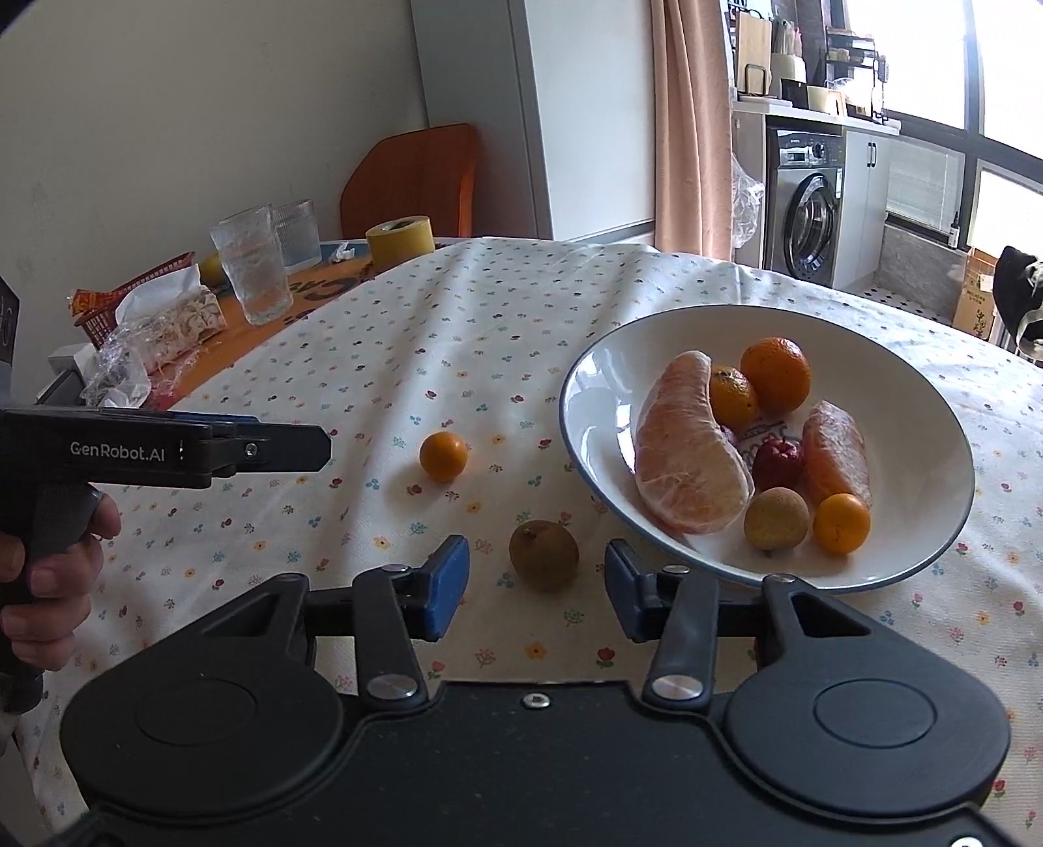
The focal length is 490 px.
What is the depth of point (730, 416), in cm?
22.0
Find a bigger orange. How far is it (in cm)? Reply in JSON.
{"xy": [776, 369], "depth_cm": 22.6}
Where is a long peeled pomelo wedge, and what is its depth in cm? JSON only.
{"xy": [693, 481], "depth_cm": 18.2}
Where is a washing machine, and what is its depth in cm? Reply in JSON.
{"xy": [806, 163], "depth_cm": 134.1}
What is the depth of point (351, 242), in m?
0.68
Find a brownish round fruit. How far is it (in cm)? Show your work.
Pixel: (545, 551)
Edges: (543, 520), (543, 591)
Apparent size = 591 - 520 = 71 px
Actual size ≈ 2.8 cm
Distance from the camera = focal length * actual size / apparent size = 490 * 2.8 / 71 = 19.3 cm
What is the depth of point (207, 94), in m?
0.80
